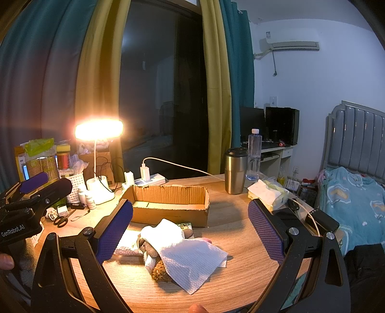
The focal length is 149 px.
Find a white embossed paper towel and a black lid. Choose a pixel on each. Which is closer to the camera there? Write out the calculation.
White embossed paper towel: at (193, 260), depth ~ 23.9 cm
Black lid: at (236, 152), depth ~ 50.3 cm
Comparison: 23.9 < 50.3
Closer to the camera: white embossed paper towel
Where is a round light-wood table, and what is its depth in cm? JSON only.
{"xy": [243, 243], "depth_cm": 30.4}
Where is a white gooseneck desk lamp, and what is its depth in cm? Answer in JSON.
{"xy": [98, 130], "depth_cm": 37.0}
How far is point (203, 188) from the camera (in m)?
0.47
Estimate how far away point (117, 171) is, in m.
0.69
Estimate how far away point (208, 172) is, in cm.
116.2
